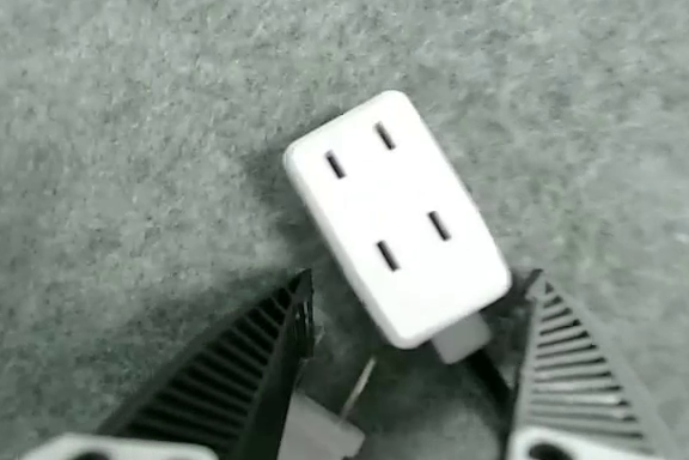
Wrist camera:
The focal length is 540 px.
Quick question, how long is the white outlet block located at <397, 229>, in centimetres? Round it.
6 cm, roughly.

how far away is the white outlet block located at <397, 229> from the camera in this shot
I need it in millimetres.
Its depth is about 107 mm.

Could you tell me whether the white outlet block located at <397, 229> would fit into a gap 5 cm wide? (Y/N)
Y

